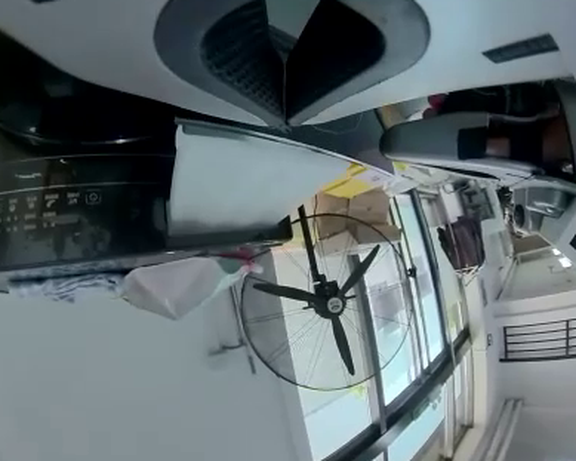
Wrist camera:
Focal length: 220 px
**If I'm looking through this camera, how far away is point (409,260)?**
2.31 metres.

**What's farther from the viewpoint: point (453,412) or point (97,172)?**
Point (453,412).

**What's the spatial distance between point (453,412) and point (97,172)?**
4.11 metres.

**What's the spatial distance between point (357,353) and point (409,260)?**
1.23 metres.

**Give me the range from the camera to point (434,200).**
3.14 metres.

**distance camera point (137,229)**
0.23 metres.

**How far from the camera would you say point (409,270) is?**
2.23 metres.

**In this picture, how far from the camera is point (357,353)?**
1.64 metres.

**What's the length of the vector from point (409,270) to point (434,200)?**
1.61 metres.

